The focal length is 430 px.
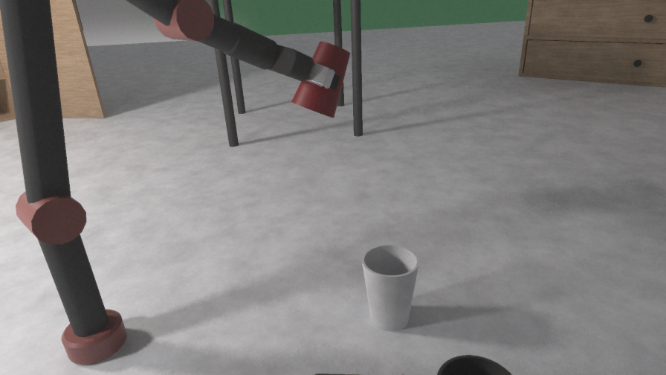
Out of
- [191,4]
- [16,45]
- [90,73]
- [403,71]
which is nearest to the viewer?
[16,45]

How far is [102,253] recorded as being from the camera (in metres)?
0.782

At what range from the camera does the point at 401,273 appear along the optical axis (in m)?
0.594

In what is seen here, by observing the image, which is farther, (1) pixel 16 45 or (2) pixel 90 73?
(2) pixel 90 73

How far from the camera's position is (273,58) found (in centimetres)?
65.0

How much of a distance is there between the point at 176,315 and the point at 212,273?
0.335ft

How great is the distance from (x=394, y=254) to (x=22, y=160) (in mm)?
448

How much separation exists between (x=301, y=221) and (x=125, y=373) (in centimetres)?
41.2

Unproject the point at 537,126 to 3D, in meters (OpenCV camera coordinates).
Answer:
(0.636, -0.190, 1.340)

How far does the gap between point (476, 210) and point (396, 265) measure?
0.341m

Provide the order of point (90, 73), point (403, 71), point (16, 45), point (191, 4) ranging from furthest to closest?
1. point (403, 71)
2. point (90, 73)
3. point (191, 4)
4. point (16, 45)

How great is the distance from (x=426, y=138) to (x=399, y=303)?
0.808 m

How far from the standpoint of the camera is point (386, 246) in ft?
1.929

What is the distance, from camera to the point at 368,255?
57.7 centimetres

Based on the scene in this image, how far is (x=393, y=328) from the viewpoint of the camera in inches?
22.50

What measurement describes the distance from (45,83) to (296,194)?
1.917 feet

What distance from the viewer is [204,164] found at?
3.820ft

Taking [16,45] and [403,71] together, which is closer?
[16,45]

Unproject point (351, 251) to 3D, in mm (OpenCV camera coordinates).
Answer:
(33, 112, 751)

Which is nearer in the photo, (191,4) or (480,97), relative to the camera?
(191,4)

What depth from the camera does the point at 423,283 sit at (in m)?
0.662

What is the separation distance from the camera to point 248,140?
52.75 inches

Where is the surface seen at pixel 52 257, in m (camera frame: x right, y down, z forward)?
(-0.319, 0.079, 0.491)
